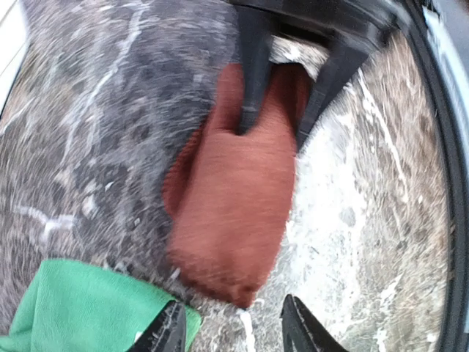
Query: how much do i slide the jaws over and up or down so they're lined up on the brown towel at pixel (229, 186)
(in cm) Tell me briefly.
Result: 0 centimetres left and 3 centimetres up, roughly.
Query: To get the tool pointing straight at the bright green towel at pixel (78, 307), which way do I go and by how much (cm)? Tell me briefly.
Result: That's 11 centimetres left and 6 centimetres down.
Query: How far is the bright green towel at pixel (78, 307) beyond where the jaws currently end, along the gripper axis (cm)? Tell me briefly.
Result: I'd say 3 centimetres.
